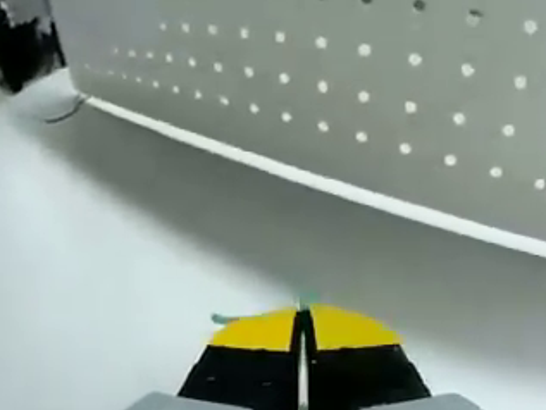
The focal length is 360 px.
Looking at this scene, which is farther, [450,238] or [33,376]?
[450,238]

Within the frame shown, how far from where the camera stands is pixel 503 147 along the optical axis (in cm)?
15.1

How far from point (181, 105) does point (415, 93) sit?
18.5cm

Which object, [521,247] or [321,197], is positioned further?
[321,197]

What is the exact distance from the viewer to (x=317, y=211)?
22.8 centimetres

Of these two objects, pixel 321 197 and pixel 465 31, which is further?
pixel 321 197

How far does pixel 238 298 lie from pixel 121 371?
0.074 meters

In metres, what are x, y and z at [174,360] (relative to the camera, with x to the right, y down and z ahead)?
(-0.048, 0.078, 0.163)

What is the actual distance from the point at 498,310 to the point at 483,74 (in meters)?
0.119

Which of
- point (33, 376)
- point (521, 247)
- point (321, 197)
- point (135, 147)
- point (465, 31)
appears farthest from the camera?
point (135, 147)

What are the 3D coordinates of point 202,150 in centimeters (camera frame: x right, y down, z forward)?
(-5.7, -4.3, 28.9)

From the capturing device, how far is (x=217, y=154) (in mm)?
282

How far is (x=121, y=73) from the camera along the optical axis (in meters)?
0.301

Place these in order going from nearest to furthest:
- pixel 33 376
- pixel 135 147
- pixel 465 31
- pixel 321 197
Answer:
pixel 465 31, pixel 33 376, pixel 321 197, pixel 135 147

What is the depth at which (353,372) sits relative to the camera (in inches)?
2.94

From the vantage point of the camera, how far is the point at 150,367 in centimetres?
16.0

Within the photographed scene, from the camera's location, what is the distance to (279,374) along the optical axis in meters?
0.075

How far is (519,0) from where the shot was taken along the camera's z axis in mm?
104

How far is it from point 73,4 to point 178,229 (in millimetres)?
259

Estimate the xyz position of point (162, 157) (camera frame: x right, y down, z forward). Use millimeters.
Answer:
(-91, -36, 289)

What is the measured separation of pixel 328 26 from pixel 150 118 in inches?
8.11

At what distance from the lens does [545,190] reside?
150 millimetres

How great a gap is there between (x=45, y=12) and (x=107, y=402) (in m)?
4.859
